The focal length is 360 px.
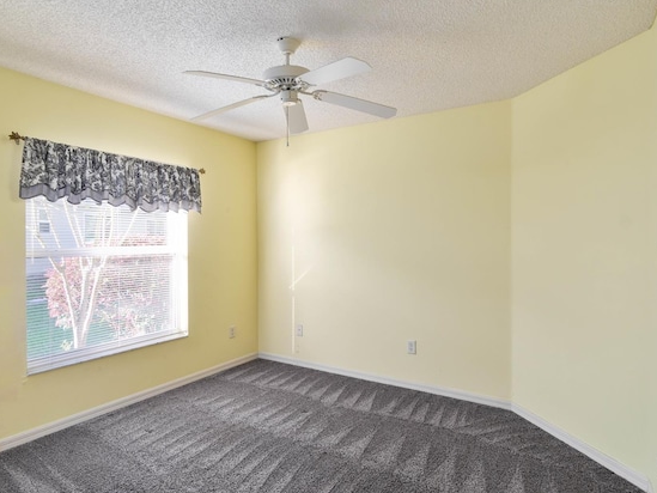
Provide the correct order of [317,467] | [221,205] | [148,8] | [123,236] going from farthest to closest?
[221,205] > [123,236] > [317,467] > [148,8]

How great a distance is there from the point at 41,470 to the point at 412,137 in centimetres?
377

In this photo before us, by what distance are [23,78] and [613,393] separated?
4.43m

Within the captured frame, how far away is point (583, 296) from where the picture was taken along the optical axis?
2.46 meters

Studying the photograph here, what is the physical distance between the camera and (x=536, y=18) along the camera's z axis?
1.96 meters

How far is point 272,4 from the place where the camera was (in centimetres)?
180

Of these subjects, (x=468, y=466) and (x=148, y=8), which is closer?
(x=148, y=8)

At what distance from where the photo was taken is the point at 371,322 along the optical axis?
12.2 ft

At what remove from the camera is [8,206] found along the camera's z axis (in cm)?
245

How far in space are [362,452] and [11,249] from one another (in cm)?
278

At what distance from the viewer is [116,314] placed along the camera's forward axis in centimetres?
313

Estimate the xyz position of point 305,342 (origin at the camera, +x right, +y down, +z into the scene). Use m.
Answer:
(-0.26, 1.10, 4.11)

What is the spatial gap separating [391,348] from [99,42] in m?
3.32

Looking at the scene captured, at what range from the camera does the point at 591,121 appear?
2399 mm

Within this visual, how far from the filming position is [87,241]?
115 inches

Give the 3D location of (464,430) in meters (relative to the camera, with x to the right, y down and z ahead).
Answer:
(1.01, 1.37, 2.72)

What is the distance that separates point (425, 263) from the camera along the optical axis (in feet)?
11.2

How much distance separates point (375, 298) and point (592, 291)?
1.81 metres

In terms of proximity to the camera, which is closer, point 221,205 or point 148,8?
point 148,8

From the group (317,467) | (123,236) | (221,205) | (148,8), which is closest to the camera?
(148,8)

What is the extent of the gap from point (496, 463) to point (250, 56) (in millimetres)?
3026

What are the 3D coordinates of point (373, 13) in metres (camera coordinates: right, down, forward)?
(0.23, -1.21, 1.89)

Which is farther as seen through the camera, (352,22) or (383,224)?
(383,224)
